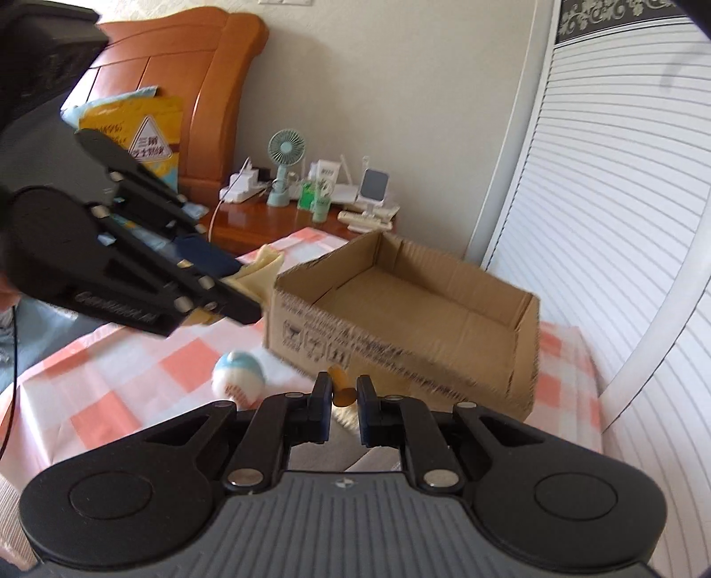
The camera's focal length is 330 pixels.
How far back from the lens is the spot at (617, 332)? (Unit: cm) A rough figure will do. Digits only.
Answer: 38
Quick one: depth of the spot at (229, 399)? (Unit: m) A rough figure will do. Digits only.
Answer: 0.24
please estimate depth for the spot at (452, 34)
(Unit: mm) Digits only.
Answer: 691
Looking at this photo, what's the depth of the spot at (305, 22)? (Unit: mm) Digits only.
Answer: 714
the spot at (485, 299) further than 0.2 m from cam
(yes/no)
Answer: Yes
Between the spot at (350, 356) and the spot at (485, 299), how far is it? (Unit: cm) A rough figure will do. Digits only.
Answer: 25
